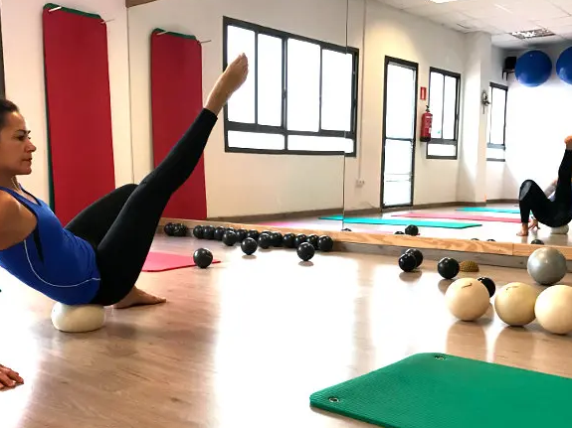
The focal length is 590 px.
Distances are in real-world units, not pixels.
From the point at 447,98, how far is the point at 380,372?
3701 millimetres

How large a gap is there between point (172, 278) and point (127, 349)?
1.35 metres

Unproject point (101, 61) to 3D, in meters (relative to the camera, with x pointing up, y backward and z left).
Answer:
(1.48, -5.76, 1.77)

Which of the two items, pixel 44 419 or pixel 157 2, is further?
pixel 157 2

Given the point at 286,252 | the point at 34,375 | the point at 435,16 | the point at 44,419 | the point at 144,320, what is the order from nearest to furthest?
the point at 44,419, the point at 34,375, the point at 144,320, the point at 286,252, the point at 435,16

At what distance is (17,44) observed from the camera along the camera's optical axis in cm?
515

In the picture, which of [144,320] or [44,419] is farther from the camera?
[144,320]

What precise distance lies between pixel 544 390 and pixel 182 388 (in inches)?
37.0

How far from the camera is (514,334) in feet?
7.06

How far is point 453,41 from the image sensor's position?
15.9ft

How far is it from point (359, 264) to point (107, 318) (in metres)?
1.90

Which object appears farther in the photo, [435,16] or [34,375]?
[435,16]

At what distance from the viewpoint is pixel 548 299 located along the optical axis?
2.16 metres

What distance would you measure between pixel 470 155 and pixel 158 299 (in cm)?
286

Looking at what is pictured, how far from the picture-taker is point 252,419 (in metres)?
1.38

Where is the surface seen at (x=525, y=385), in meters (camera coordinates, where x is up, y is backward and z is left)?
(-0.45, -1.54, -0.63)

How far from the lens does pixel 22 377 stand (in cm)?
168

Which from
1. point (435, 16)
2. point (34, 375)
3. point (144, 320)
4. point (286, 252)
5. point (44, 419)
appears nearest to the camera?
point (44, 419)

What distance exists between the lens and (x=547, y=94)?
3.97m

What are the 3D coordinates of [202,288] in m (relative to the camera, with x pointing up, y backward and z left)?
(-0.38, -3.04, 0.43)

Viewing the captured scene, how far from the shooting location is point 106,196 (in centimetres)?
246

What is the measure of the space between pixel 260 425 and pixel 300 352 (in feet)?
1.96

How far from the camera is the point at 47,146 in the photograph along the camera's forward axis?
5.39 m
